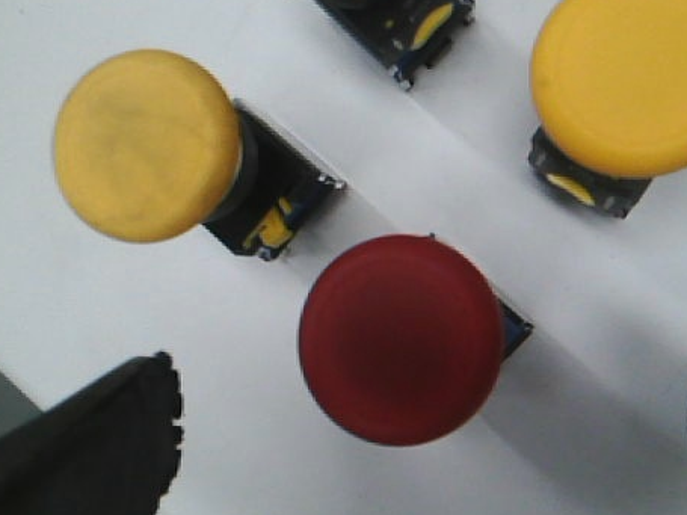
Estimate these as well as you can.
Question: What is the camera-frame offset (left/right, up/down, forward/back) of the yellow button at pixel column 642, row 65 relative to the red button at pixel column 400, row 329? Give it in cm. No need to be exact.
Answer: Right 4 centimeters, then up 5 centimeters, then back 0 centimeters.

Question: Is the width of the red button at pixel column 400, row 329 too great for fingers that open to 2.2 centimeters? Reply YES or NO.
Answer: YES.

